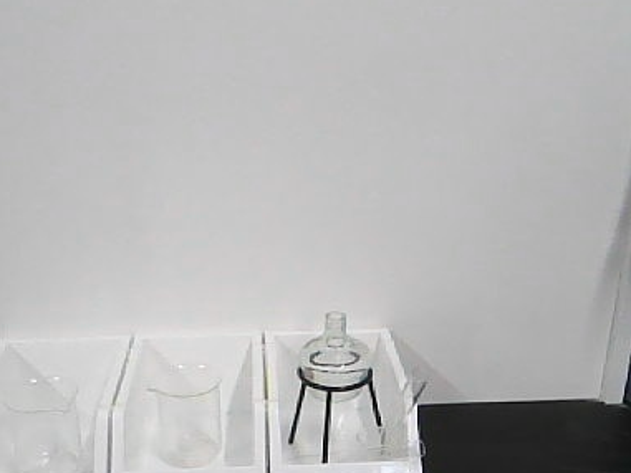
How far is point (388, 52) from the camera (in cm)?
88.0
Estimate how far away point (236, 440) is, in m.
0.97
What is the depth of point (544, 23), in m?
0.89
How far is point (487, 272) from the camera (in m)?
0.99
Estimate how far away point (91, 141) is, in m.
0.90
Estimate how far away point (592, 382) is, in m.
1.07
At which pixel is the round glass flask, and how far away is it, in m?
(327, 359), 0.888 m
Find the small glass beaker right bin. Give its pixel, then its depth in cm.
(401, 417), 83.8 cm
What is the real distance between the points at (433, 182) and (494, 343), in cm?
22.4
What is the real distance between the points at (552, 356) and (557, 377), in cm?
3.3
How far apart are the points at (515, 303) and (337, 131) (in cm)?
30.9
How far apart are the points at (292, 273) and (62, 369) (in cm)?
30.2
